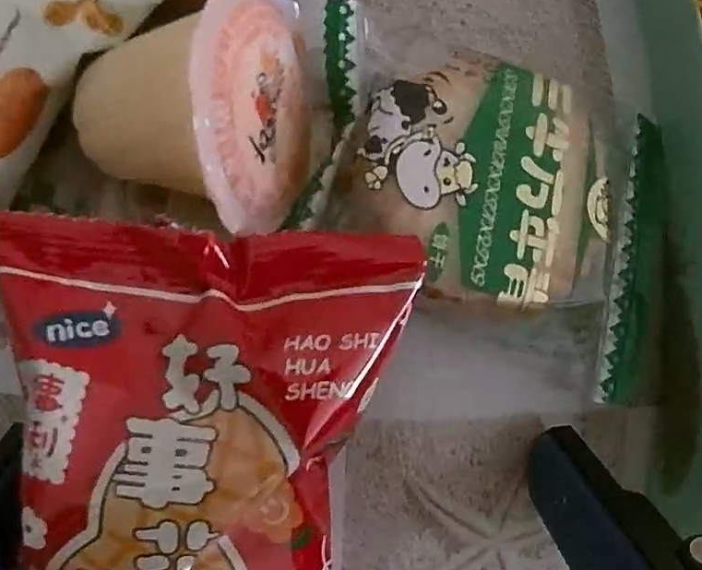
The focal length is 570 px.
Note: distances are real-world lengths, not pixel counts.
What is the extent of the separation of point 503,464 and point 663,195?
72 millimetres

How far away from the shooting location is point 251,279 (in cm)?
7.9

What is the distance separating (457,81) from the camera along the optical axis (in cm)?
10.0

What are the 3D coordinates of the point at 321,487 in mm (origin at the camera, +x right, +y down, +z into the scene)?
(-4, 30, 80)

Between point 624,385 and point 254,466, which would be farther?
point 624,385

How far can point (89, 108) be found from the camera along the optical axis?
0.089 meters

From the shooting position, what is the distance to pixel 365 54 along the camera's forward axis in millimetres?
120

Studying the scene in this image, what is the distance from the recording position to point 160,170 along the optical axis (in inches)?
3.40

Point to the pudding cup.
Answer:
(227,101)

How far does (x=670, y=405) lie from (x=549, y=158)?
0.216 ft

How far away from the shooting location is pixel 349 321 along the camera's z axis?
0.081 m

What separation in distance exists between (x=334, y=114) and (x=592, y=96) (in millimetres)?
66

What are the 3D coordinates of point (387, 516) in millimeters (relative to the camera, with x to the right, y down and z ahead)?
(9, 49, 113)

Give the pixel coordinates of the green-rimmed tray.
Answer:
[670, 129]

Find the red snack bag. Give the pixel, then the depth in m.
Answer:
(199, 424), 0.077 m

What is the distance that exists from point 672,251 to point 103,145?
0.124m

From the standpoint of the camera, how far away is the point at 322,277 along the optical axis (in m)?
0.081

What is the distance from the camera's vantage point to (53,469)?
0.235 feet

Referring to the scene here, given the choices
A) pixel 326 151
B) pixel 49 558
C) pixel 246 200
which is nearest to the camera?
pixel 49 558

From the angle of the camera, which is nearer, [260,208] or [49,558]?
[49,558]
